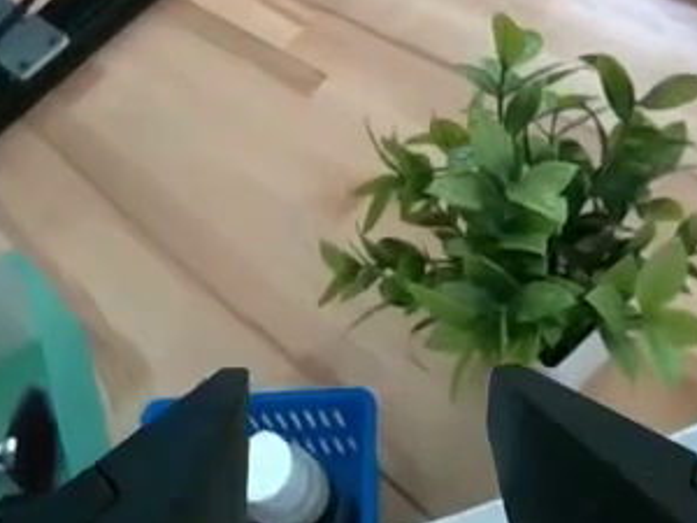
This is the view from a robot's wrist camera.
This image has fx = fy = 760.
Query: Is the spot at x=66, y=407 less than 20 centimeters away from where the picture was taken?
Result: no
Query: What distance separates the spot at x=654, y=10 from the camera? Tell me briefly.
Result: Roughly 48.2 centimeters.
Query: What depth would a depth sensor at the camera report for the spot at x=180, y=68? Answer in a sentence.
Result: I'd say 57.9 centimeters.
